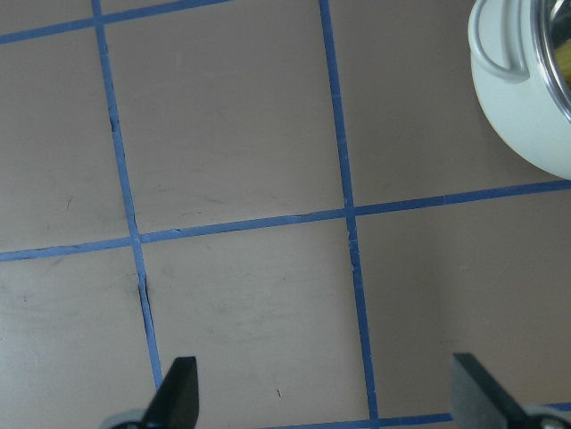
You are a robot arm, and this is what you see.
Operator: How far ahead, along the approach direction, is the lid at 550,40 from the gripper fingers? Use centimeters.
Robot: The lid at 550,40: 13.2 centimeters.
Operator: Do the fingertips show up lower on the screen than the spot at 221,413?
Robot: No.
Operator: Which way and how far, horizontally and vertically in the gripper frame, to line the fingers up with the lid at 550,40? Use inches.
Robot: You'd move 6.4 inches right and 6.4 inches up.
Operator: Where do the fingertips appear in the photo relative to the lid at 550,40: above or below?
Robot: The fingertips appear below the lid at 550,40 in the photo.
